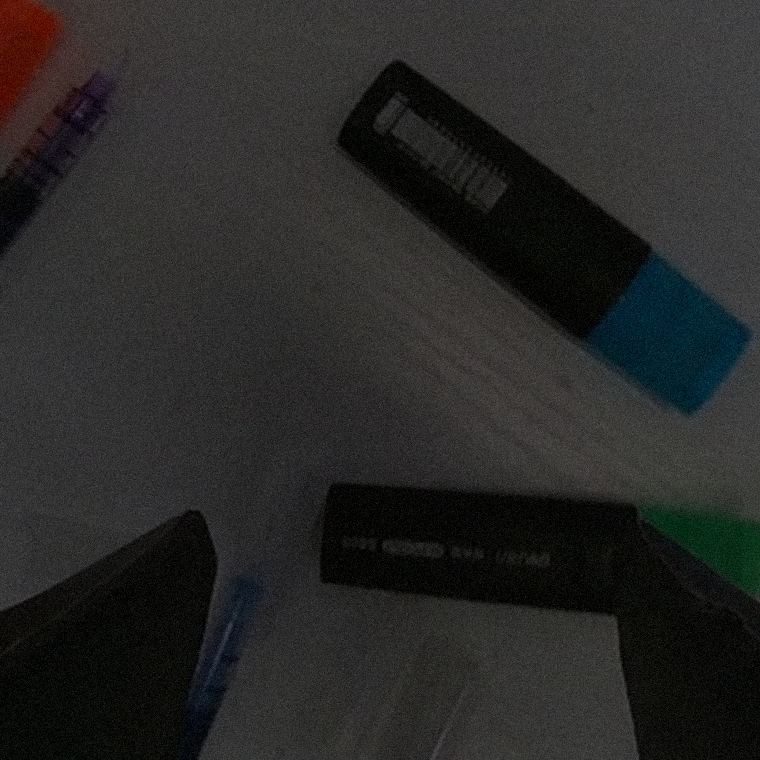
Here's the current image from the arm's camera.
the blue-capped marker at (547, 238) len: 10.3 centimetres
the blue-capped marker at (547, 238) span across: 2.6 centimetres
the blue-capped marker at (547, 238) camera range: 21.2 centimetres
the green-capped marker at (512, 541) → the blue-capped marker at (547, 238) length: 6.9 centimetres
